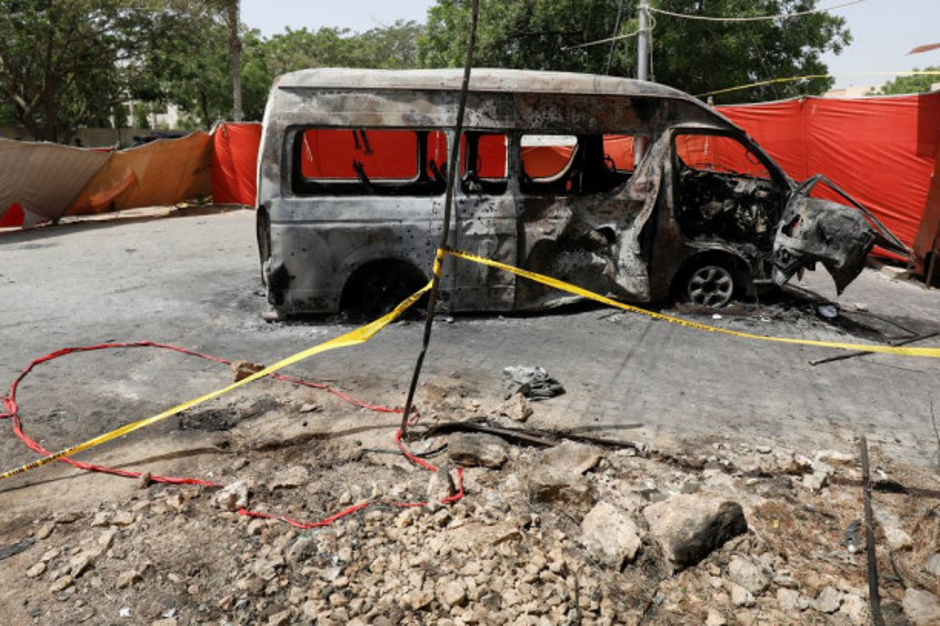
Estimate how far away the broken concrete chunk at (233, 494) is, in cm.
317.0
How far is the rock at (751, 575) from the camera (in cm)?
268.0
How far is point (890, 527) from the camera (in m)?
2.988
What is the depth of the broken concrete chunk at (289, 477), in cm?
337.7
